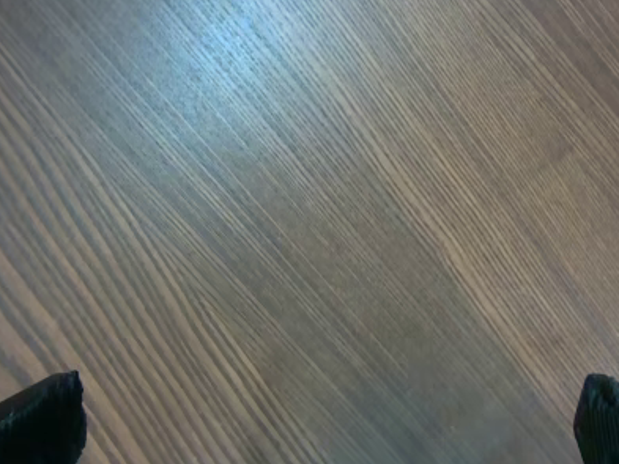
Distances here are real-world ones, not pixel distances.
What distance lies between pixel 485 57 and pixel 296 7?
0.111 m

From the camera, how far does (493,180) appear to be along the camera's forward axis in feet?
0.944

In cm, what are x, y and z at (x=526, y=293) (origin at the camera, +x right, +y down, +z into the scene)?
(12.6, 3.6, 29.2)

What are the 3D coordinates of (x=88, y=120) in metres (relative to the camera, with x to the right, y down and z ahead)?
(-0.120, -0.061, 0.284)

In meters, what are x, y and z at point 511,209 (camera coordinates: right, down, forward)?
(0.116, -0.013, 0.289)

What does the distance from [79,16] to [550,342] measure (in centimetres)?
32.3

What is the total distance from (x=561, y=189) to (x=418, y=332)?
11.7cm

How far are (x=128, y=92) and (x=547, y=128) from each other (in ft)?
0.777

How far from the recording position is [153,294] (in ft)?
0.951

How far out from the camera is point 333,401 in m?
0.294

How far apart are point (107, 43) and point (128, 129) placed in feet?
0.159

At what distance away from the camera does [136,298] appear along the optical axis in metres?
0.290

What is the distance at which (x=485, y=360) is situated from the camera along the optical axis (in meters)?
0.294

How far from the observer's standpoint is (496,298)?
0.292 m

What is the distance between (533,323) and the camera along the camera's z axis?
293mm

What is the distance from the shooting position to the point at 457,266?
0.290 m

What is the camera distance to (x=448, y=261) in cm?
29.0

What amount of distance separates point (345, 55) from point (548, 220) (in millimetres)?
150
